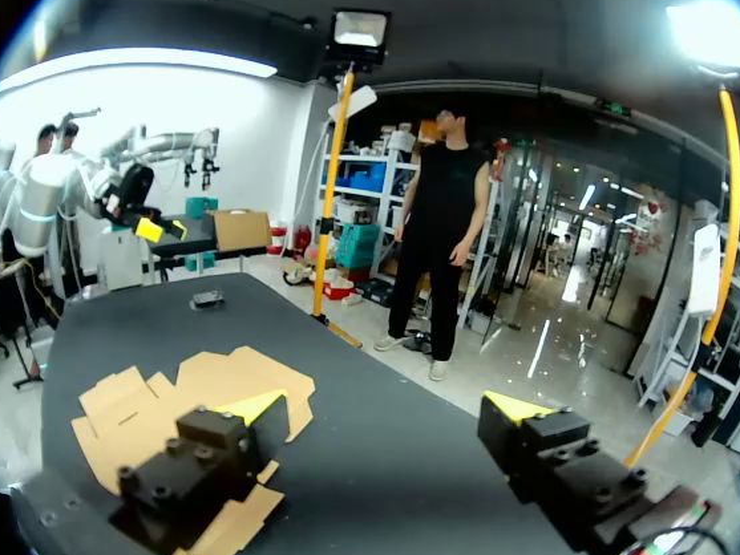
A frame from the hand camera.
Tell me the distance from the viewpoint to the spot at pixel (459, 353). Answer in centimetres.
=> 206
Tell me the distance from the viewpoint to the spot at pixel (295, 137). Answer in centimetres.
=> 336
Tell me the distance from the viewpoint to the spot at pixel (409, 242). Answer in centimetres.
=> 171
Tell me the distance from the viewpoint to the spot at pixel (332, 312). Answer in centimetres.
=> 244
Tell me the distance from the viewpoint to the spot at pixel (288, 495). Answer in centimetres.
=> 25
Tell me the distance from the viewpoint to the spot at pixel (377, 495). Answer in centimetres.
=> 27
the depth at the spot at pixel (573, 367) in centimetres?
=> 198
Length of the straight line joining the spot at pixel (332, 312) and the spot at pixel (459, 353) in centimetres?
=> 113
